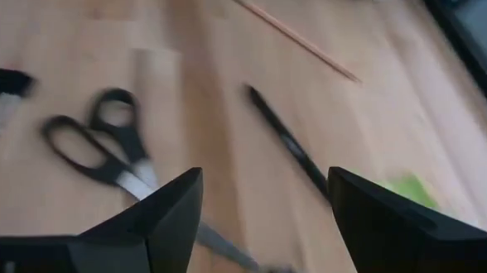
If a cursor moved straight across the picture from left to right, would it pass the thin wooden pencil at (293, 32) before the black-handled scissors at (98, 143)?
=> no
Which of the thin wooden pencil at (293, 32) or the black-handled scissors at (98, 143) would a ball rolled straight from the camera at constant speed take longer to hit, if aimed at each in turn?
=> the thin wooden pencil
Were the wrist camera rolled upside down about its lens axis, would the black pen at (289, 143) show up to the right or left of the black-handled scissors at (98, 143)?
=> left
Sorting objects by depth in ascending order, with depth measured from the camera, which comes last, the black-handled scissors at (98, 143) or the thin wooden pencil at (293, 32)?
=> the thin wooden pencil
